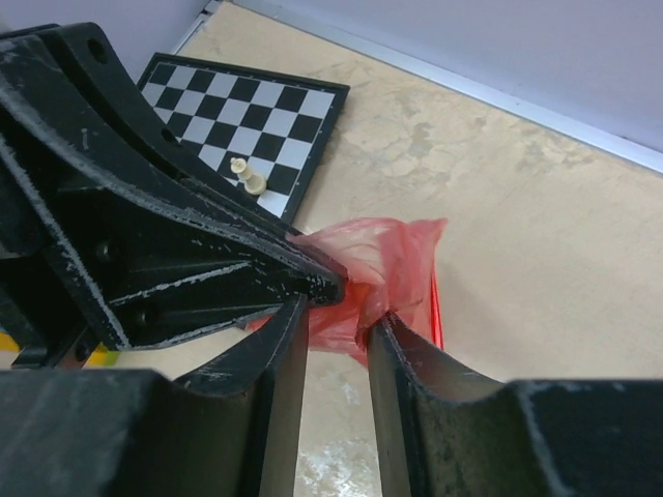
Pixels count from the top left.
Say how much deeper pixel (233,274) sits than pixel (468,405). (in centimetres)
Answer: 10
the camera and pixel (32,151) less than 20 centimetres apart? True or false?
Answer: true
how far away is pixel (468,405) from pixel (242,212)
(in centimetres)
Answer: 11
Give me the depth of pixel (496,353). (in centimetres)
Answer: 39
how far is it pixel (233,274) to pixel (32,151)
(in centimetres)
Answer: 7
